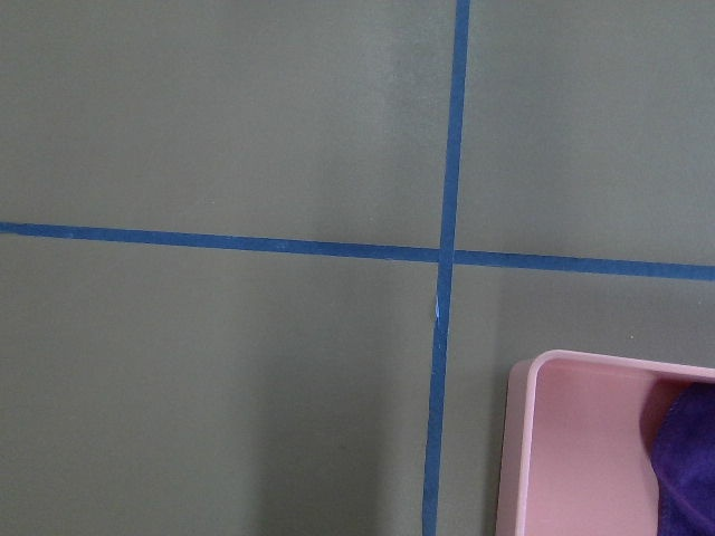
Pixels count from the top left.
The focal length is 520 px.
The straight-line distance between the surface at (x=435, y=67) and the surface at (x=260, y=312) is 225 mm.
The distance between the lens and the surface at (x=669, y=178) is 361 mm.
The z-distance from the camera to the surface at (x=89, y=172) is 410 mm.
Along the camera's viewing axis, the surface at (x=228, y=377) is 376 mm out.
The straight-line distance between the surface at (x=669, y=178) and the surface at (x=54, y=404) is 477 mm.
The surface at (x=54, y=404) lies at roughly 387 mm from the camera.
